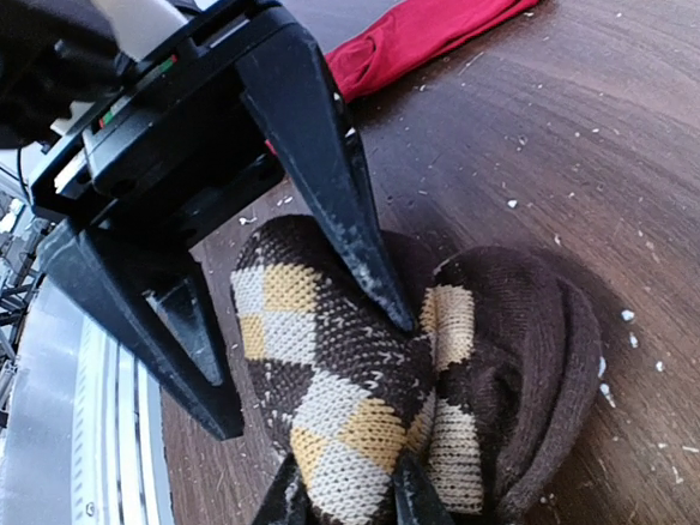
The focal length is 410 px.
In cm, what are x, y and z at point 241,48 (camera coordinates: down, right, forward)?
(-5.4, -2.7, 9.0)

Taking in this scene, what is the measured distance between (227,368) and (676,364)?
0.128m

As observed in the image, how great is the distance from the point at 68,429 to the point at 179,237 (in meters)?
0.267

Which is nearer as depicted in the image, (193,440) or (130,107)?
(130,107)

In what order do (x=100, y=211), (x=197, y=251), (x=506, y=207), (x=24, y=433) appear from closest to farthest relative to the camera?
1. (x=100, y=211)
2. (x=506, y=207)
3. (x=197, y=251)
4. (x=24, y=433)

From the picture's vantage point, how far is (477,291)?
0.113m

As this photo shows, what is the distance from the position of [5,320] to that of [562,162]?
3.666 meters

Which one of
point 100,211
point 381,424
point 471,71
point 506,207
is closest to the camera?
point 381,424

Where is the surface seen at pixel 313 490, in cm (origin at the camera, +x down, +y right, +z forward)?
(4.4, -0.7, 7.0)

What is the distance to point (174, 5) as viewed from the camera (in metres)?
0.120

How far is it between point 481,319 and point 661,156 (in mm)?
79

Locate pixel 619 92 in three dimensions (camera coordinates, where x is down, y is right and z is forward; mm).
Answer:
(-61, 99, 118)

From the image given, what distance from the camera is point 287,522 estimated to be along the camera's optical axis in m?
0.063

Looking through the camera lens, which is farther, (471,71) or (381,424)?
(471,71)

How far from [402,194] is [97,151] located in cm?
11.4

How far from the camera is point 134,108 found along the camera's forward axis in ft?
0.308

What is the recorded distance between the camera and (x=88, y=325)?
342 mm

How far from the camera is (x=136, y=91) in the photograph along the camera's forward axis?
3.74 inches

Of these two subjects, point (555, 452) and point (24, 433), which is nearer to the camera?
point (555, 452)

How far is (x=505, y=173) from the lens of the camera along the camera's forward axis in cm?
13.6

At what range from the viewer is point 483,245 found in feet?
0.421

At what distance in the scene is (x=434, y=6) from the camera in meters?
0.207

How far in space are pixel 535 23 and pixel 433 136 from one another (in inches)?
3.23
